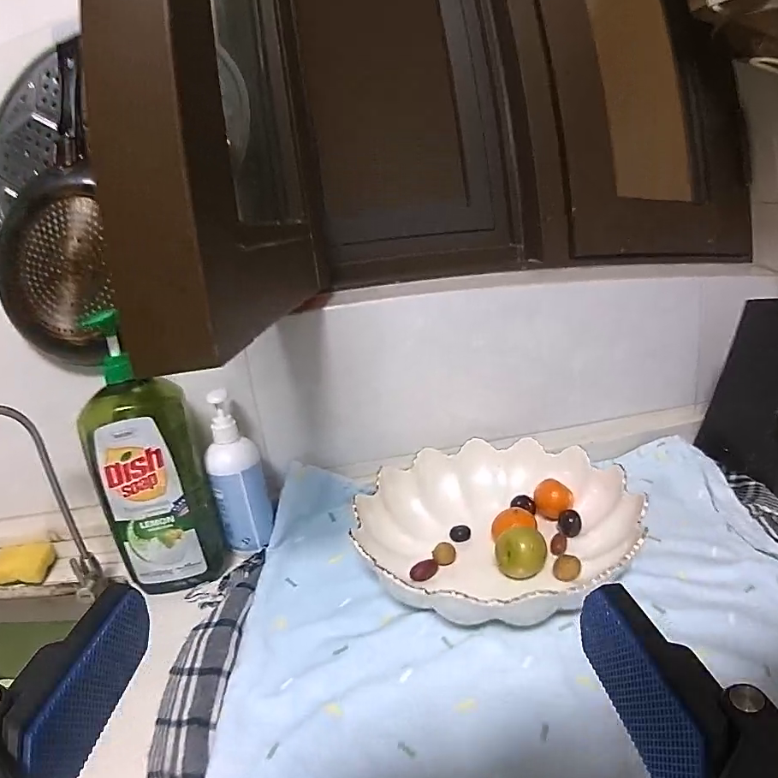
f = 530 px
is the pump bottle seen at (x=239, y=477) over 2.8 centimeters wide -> Yes.
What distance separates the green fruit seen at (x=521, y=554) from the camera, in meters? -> 0.451 meters.
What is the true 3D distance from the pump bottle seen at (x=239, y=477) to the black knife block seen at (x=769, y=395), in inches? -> 23.8 inches.
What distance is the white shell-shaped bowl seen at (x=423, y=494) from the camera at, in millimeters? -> 585 millimeters.
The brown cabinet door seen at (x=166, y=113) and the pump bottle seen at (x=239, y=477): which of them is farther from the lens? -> The pump bottle.
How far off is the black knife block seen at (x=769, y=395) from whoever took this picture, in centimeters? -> 47.3 centimeters.
